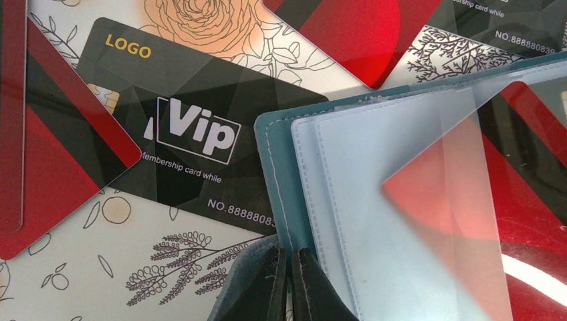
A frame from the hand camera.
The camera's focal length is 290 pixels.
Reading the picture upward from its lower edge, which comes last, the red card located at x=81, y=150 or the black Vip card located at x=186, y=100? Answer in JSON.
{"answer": "the black Vip card"}
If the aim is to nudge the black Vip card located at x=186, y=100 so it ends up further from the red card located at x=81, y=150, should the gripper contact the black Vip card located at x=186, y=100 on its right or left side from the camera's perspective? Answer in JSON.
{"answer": "left"}
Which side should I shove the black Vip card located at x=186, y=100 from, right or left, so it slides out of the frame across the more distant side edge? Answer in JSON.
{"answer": "left"}
